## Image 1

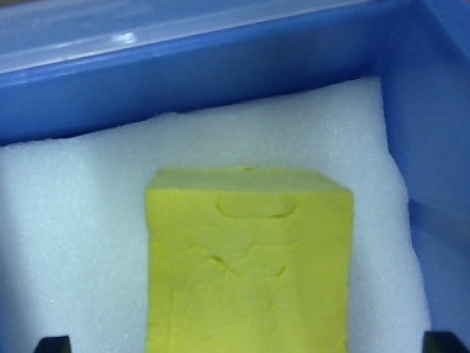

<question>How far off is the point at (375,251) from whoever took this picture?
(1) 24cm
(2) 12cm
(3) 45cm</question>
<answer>(1)</answer>
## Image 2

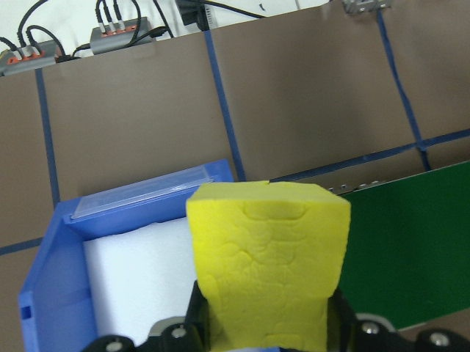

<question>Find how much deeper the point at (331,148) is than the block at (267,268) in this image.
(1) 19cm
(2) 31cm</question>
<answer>(2)</answer>
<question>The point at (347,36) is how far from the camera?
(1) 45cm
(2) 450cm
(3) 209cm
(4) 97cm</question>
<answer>(1)</answer>
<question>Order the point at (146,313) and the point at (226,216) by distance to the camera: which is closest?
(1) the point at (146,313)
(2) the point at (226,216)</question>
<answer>(2)</answer>
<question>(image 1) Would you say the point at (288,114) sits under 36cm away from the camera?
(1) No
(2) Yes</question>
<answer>(2)</answer>
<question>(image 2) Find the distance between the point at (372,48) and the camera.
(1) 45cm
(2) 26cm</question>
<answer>(1)</answer>
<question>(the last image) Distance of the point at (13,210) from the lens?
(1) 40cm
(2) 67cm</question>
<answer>(1)</answer>
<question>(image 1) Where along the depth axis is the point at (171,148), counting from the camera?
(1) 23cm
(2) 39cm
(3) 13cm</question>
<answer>(1)</answer>
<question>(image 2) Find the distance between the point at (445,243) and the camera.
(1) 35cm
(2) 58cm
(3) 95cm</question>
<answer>(1)</answer>
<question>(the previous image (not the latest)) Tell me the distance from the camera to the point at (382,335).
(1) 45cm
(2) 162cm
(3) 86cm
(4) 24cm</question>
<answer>(4)</answer>
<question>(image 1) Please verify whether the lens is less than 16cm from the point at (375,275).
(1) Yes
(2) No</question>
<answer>(2)</answer>
